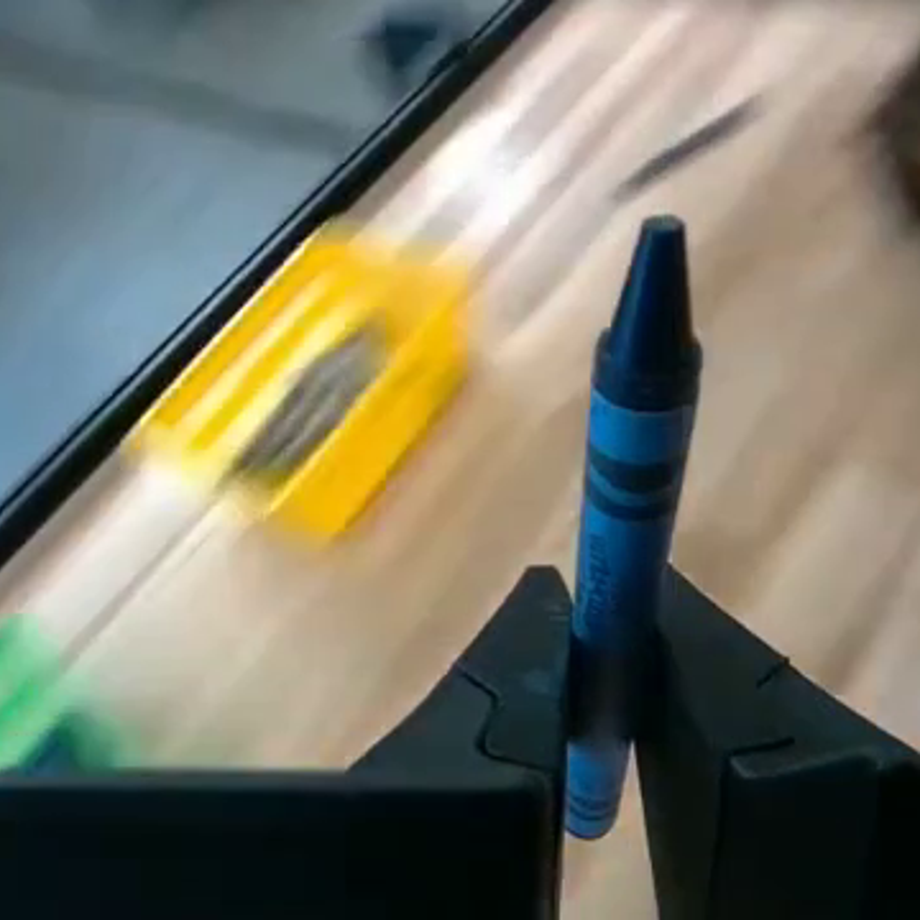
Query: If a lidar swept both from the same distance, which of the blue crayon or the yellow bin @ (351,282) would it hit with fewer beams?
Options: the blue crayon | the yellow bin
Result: the blue crayon
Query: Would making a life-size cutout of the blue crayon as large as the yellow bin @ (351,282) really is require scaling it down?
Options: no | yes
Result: no
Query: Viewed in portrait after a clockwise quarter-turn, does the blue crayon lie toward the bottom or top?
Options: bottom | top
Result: bottom
